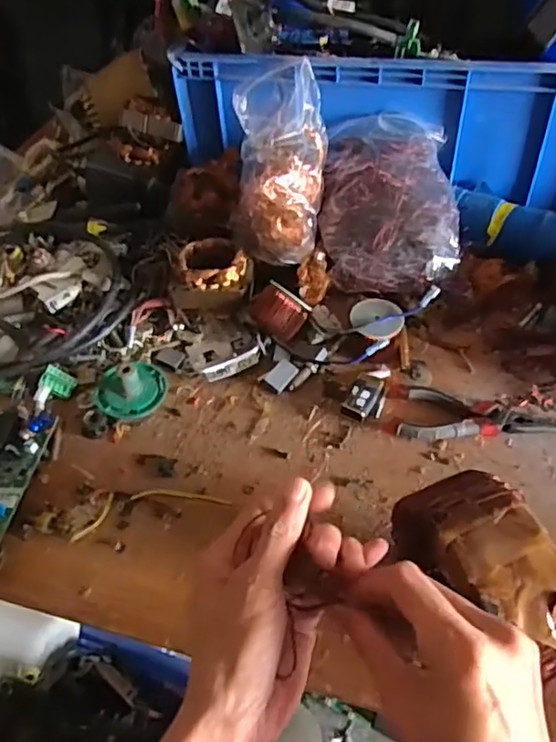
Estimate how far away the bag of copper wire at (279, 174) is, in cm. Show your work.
Edge pixels: (281, 63), (281, 266)
Real size ≈ 21.7 cm
Size in pixels = 266 − 63 = 203 px
Focal length ≈ 610 px
Depth = focal length × real size / size in pixels = 610 × 21.7 / 203 = 65.2 cm
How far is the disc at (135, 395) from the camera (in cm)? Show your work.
Edge pixels: (95, 391), (167, 391)
Real size ≈ 6.9 cm
Size in pixels = 167 − 95 = 72 px
Depth = focal length × real size / size in pixels = 610 × 6.9 / 72 = 58.5 cm
